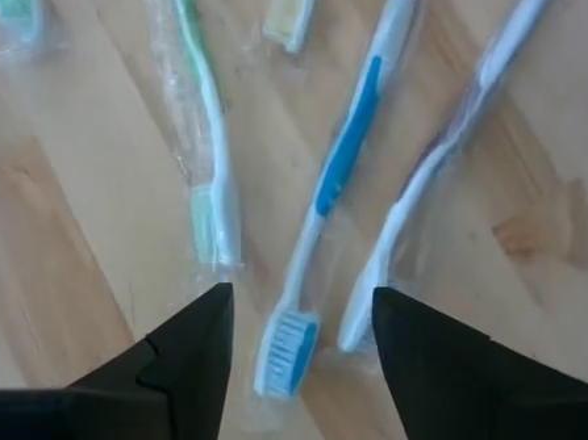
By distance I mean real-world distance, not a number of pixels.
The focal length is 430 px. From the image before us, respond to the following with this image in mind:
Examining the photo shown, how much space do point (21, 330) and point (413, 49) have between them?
218 millimetres

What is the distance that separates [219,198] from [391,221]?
75 mm

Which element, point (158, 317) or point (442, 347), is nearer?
point (442, 347)

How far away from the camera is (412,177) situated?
19.2 centimetres

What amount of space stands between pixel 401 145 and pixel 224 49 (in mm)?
94

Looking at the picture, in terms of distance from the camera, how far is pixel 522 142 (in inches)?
8.04

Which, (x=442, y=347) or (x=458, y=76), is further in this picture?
(x=458, y=76)

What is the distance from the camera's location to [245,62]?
20.0cm

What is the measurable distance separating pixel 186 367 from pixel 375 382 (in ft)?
0.447

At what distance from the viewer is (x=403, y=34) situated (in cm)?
20.8

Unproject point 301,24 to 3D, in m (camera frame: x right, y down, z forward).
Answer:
(0.003, -0.093, 0.205)

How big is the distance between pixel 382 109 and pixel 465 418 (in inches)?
6.19

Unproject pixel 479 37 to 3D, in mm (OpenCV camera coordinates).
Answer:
(88, -87, 210)

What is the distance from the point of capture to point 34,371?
17.1 cm

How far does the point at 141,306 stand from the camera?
0.587ft

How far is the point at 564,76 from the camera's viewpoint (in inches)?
8.30

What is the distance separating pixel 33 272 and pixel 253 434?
117mm

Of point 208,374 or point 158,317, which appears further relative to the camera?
point 158,317

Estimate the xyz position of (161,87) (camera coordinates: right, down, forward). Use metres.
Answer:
(-0.062, -0.062, 0.195)

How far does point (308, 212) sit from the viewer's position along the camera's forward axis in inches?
7.38

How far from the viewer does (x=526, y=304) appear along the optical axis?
192 millimetres
